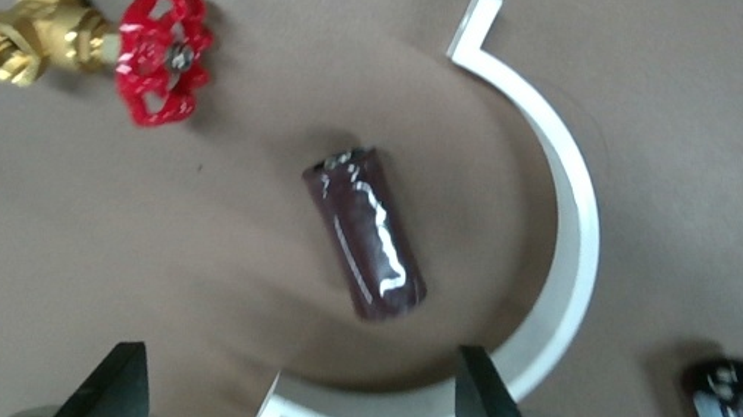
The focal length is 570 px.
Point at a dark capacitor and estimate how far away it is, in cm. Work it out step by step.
Pixel: (364, 237)
Edges: (336, 155), (399, 315)
Apparent span = √((399 - 336)² + (315 - 155)²) = 172 px
Physical span ≈ 6.5 cm
Depth = focal length · physical span / apparent span = 570 · 6.5 / 172 = 21.5 cm
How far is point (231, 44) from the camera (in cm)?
22.1
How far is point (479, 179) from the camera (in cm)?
22.7
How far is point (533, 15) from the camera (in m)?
0.213
